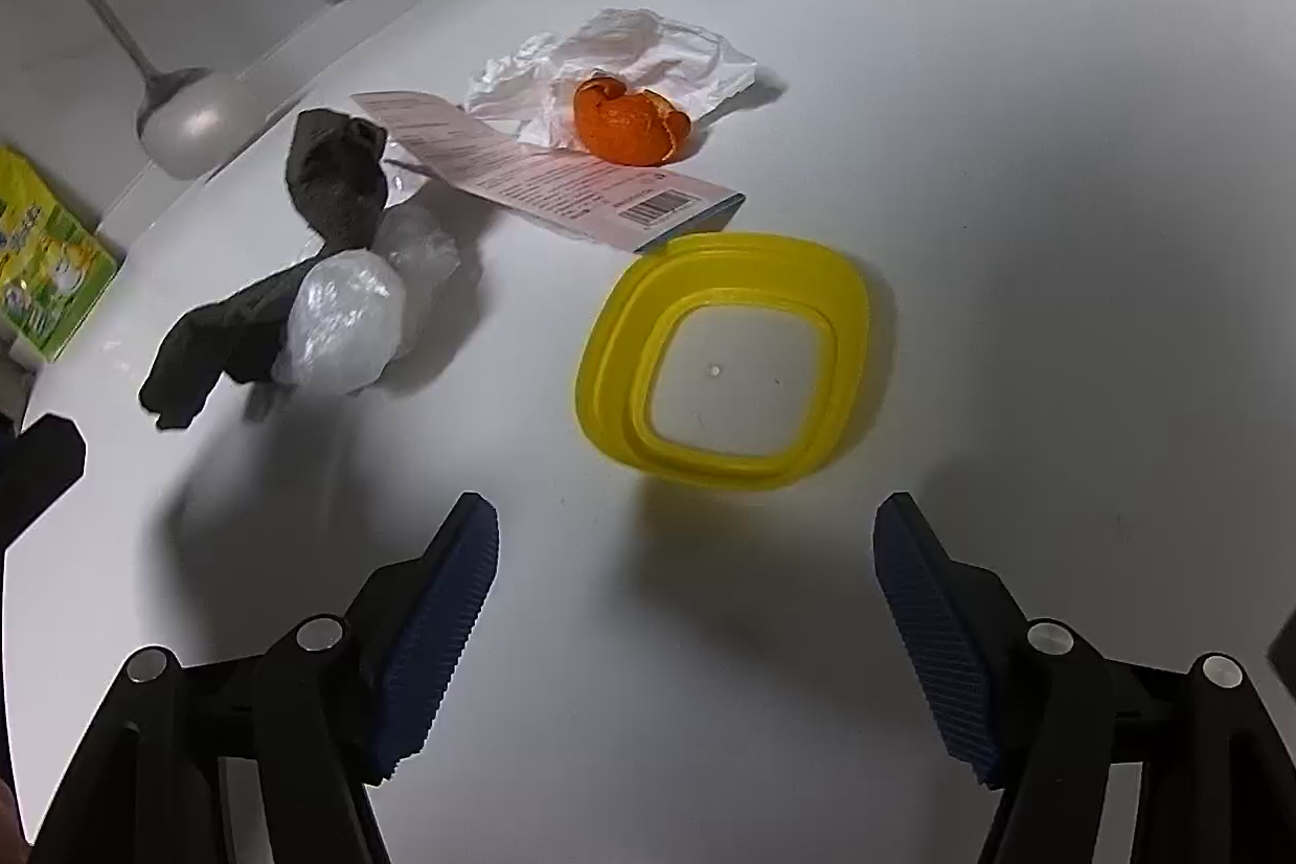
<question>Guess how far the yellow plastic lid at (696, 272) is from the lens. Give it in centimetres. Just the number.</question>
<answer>18.4</answer>
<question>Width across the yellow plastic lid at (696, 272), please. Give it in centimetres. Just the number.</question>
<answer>7.3</answer>
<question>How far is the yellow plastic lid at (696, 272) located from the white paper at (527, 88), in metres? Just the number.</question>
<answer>0.104</answer>
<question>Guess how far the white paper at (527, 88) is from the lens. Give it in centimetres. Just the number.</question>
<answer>22.0</answer>
